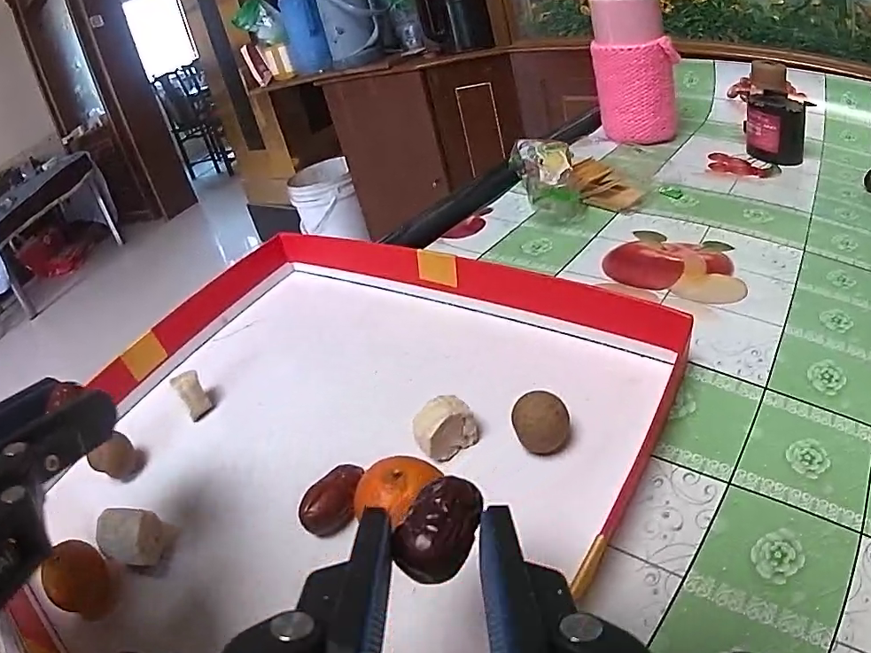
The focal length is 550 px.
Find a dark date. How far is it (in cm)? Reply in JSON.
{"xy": [434, 538], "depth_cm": 11.2}
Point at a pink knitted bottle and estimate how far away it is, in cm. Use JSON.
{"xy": [631, 54], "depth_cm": 39.0}
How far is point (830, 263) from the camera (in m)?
0.264
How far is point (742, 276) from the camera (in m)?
0.272
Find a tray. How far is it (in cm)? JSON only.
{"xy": [321, 342], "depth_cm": 28.6}
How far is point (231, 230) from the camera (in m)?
2.697
